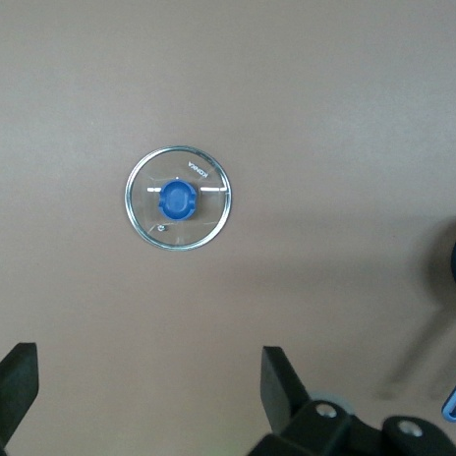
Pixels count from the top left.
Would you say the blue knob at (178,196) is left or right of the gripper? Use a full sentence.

Relative to the end effector, the blue knob at (178,196) falls on the right.

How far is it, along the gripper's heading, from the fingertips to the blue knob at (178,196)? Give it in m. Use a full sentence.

Along the tool axis, the blue knob at (178,196) sits beyond the tool tip by 0.411 m.

